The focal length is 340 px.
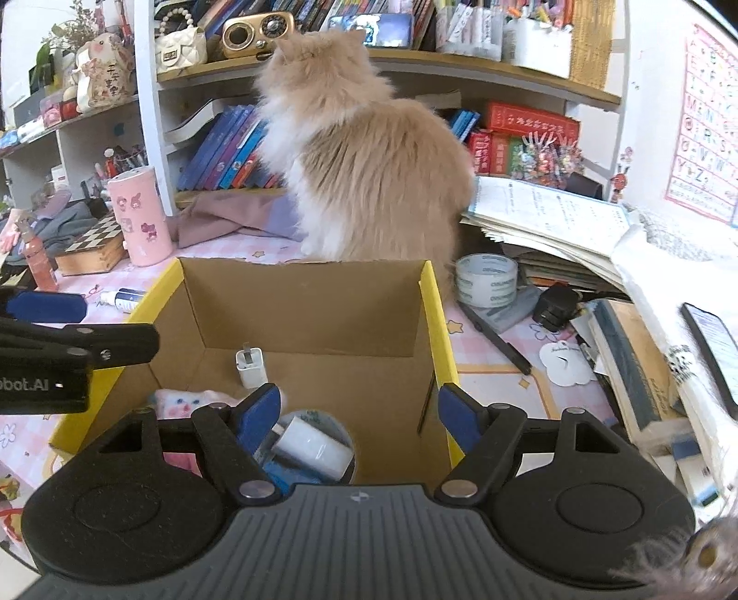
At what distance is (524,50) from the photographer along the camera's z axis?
0.410m

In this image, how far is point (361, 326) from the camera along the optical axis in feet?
1.116

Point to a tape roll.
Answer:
[486,279]

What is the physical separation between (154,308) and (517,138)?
0.715 metres

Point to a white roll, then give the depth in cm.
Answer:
(313, 445), 22.1 cm

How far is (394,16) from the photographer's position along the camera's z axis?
0.437 meters

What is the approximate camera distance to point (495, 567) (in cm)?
3.6

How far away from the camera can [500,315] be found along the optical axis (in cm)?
40.7

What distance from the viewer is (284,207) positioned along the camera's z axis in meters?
0.572

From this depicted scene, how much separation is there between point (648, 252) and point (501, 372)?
0.767 ft

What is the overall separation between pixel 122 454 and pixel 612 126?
866 mm

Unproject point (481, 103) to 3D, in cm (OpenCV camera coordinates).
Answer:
(27.8, -45.2, 63.3)

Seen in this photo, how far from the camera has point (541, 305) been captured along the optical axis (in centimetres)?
40.3

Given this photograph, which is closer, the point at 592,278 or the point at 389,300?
the point at 389,300

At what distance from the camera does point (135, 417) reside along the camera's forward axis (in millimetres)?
76

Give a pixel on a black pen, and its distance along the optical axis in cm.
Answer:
(498, 341), 37.5 cm

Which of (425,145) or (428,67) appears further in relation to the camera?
(428,67)

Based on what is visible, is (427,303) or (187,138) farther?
(187,138)

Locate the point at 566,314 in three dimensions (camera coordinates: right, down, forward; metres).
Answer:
(0.273, 0.009, 0.389)

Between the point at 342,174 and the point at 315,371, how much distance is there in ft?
0.762

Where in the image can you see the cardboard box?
(313, 314)
